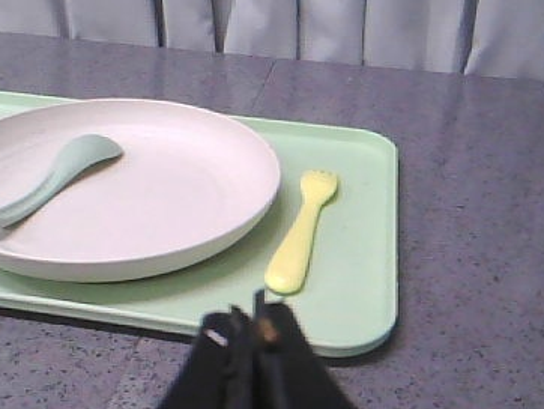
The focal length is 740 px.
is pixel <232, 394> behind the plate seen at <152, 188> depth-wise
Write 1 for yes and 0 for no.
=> 0
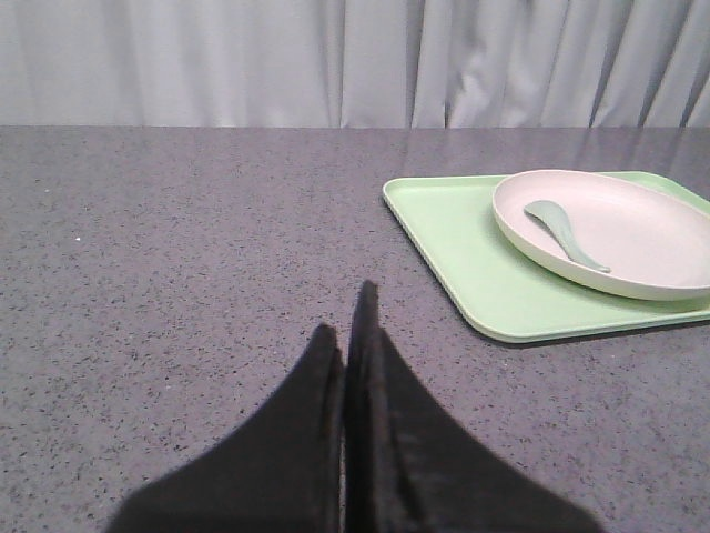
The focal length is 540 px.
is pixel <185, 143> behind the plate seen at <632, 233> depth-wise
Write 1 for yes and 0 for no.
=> 1
